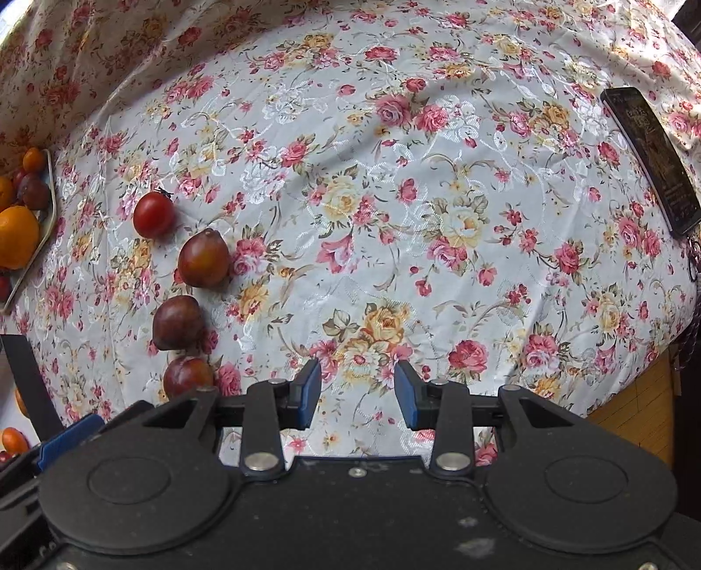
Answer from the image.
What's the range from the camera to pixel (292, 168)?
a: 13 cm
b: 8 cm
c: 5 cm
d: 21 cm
d
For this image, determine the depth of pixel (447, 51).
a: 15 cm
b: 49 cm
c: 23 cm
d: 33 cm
c
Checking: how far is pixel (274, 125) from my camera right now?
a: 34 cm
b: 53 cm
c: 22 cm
c
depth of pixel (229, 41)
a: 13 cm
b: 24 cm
b
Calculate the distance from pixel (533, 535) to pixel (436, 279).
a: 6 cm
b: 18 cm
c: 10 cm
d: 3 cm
b
